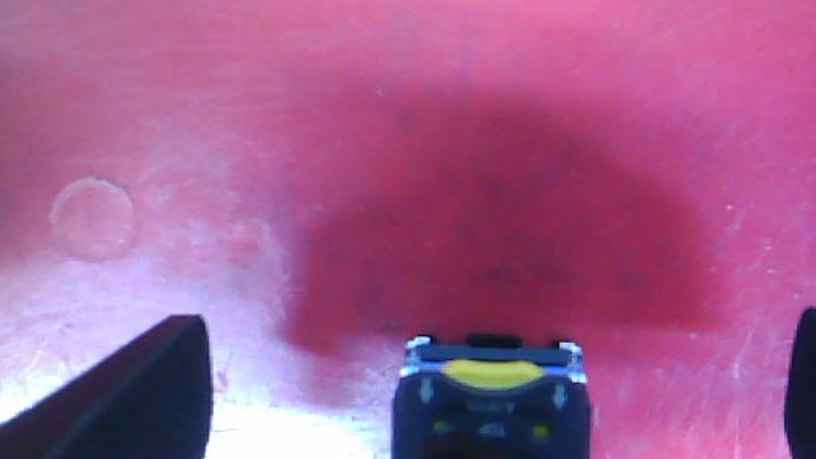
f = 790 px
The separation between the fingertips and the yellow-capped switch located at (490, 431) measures 10 mm.
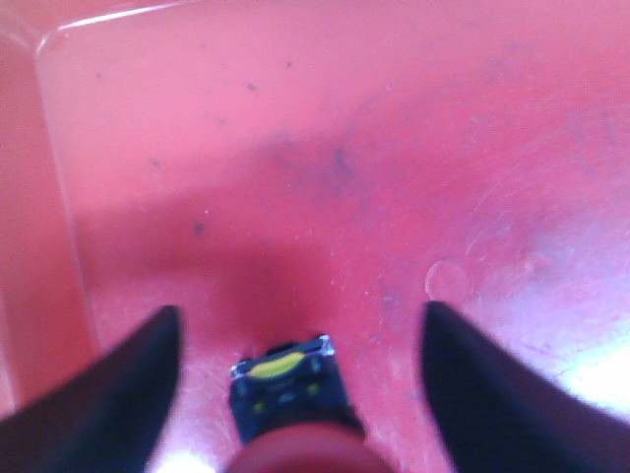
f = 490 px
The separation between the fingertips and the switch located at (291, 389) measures 39 mm.
